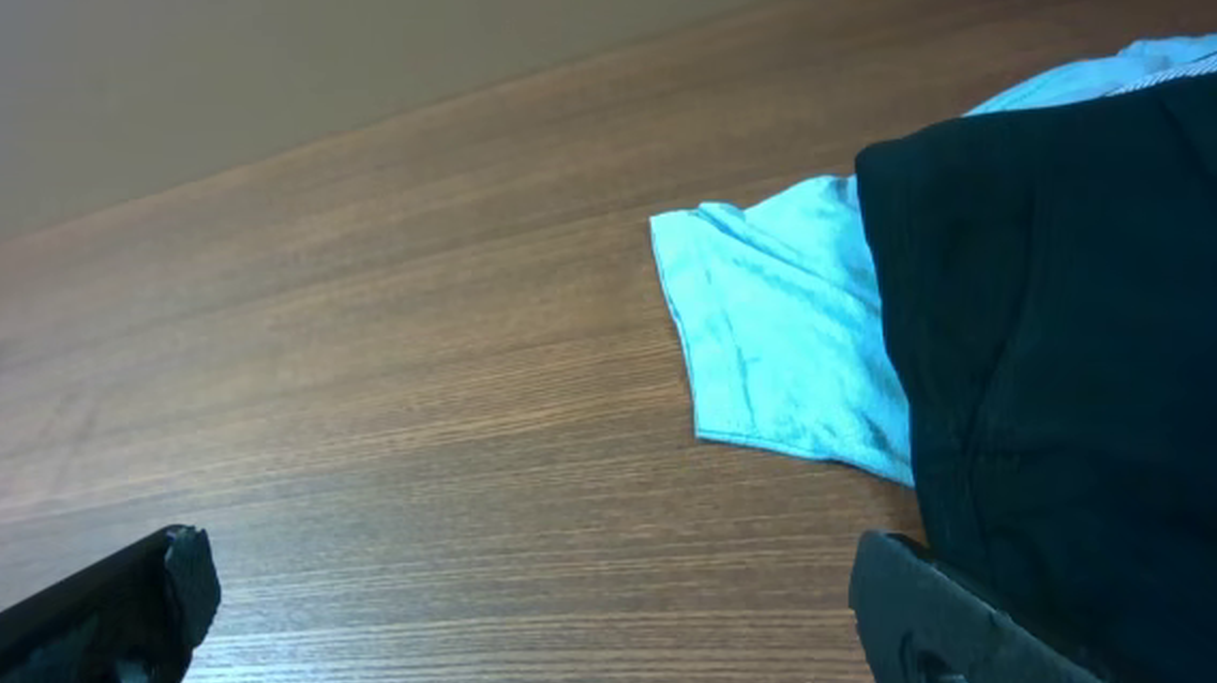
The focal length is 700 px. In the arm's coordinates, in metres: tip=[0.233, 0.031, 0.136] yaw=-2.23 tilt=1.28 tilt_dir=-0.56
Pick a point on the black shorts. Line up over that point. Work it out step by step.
Black shorts: pixel (1076, 332)
Where the gripper would land: below the image
Error right in the image: about 0.147 m
Error up in the image: about 0.115 m
Image right, in the arm's axes = (cos(yaw), sin(yaw)) = (cos(-2.23), sin(-2.23)) = (-0.612, -0.790)
Image up, in the arm's axes = (-sin(yaw), cos(yaw)) = (0.790, -0.612)
Move = error right * image right + error up * image up = 0.147 * (-0.612, -0.790) + 0.115 * (0.790, -0.612) = (0.001, -0.187) m
New position = tip + move = (0.233, 0.031) + (0.001, -0.187) = (0.234, -0.156) m
Distance to move = sqrt(0.001^2 + (-0.187)^2) = 0.187 m
Lined up already (within 0.02 m)? 0.187 >= 0.02, so no
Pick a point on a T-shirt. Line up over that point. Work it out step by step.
T-shirt: pixel (776, 332)
Where the gripper would land: below the image
Error right in the image: about 0.062 m
Error up in the image: about 0.168 m
Image right, in the arm's axes = (cos(yaw), sin(yaw)) = (cos(-2.23), sin(-2.23)) = (-0.612, -0.790)
Image up, in the arm's axes = (-sin(yaw), cos(yaw)) = (0.790, -0.612)
Move = error right * image right + error up * image up = 0.062 * (-0.612, -0.790) + 0.168 * (0.790, -0.612) = (0.095, -0.152) m
New position = tip + move = (0.233, 0.031) + (0.095, -0.152) = (0.328, -0.121) m
Distance to move = sqrt(0.095^2 + (-0.152)^2) = 0.179 m
Lined up already (within 0.02 m)? 0.179 >= 0.02, so no
